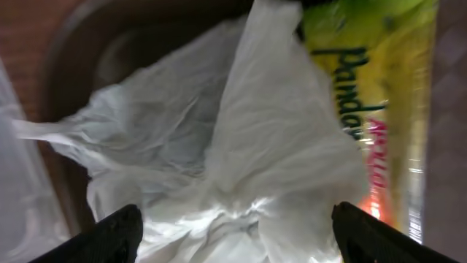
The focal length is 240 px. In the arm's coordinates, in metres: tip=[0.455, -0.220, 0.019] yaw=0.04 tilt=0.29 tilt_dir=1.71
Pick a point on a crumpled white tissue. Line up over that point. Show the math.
Crumpled white tissue: pixel (220, 161)
Where the gripper would land: (233, 215)
Error right in the picture ≈ -0.005 m
Error up in the picture ≈ 0.022 m
Picture right, in the arm's axes = (cos(yaw), sin(yaw)) = (cos(0.04), sin(0.04)) = (0.999, 0.040)
Picture up, in the arm's axes = (-sin(yaw), cos(yaw)) = (-0.040, 0.999)
Move = error right × picture right + error up × picture up = -0.005 × (0.999, 0.040) + 0.022 × (-0.040, 0.999) = (-0.006, 0.022) m
New position = tip + move = (0.455, -0.220) + (-0.006, 0.022) = (0.449, -0.198) m
Distance to move = √((-0.006)² + 0.022²) = 0.023 m
Lined up already (within 0.02 m)? 0.023 ≥ 0.02, so no
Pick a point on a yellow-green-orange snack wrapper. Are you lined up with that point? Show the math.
Yellow-green-orange snack wrapper: pixel (372, 96)
Where the gripper would land: (233, 215)
Error right in the picture ≈ 0.057 m
Error up in the picture ≈ 0.048 m
Picture right, in the arm's axes = (cos(yaw), sin(yaw)) = (cos(0.04), sin(0.04)) = (0.999, 0.040)
Picture up, in the arm's axes = (-sin(yaw), cos(yaw)) = (-0.040, 0.999)
Move = error right × picture right + error up × picture up = 0.057 × (0.999, 0.040) + 0.048 × (-0.040, 0.999) = (0.055, 0.050) m
New position = tip + move = (0.455, -0.220) + (0.055, 0.050) = (0.510, -0.170) m
Distance to move = √(0.055² + 0.050²) = 0.074 m
Lined up (within 0.02 m)? 0.074 ≥ 0.02, so no
